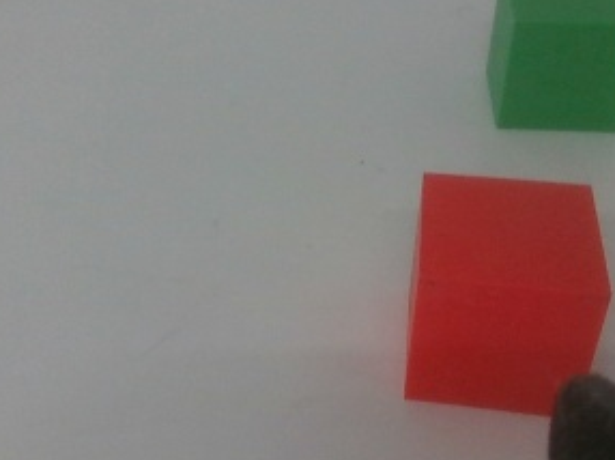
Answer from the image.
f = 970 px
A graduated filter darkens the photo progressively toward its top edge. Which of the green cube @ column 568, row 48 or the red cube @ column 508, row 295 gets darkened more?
The green cube.
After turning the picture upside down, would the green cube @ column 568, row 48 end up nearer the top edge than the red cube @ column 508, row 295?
No.
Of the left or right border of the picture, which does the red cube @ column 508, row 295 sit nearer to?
Right.
